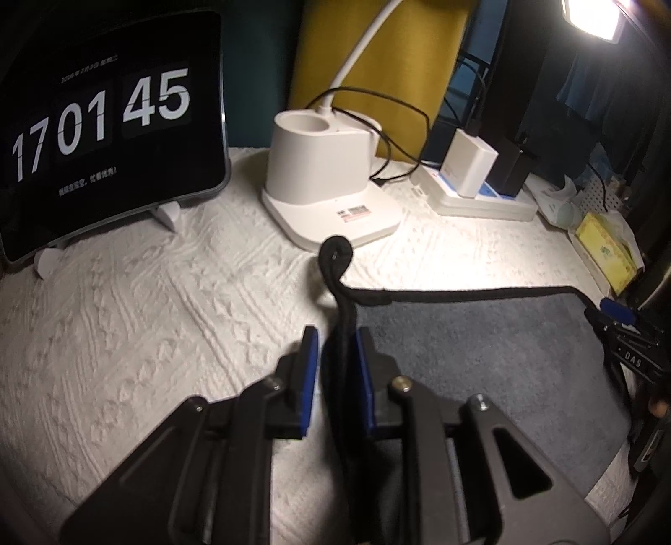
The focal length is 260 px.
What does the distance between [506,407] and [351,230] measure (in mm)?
157

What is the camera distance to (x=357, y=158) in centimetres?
18.1

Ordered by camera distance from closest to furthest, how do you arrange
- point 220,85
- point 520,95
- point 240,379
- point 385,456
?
point 385,456
point 240,379
point 220,85
point 520,95

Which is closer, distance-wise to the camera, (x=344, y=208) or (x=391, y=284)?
(x=391, y=284)

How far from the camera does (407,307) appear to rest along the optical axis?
0.480 feet

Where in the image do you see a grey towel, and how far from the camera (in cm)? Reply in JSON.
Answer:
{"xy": [482, 348], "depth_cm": 13.4}

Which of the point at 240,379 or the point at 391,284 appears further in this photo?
the point at 391,284

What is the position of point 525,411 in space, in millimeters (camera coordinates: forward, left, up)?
(105, -116, -85)

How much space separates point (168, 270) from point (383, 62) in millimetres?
235

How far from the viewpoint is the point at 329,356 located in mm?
126

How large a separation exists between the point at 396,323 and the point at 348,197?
0.113 metres

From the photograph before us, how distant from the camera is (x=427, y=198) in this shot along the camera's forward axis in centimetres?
24.3

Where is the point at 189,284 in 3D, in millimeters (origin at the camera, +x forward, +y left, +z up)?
(138, 87, -8)

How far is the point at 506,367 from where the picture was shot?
0.126m

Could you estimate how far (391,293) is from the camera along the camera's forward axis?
0.149 meters

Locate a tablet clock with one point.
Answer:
(105, 134)

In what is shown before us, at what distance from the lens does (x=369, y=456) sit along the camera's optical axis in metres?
0.091

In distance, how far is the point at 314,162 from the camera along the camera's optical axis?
165 mm
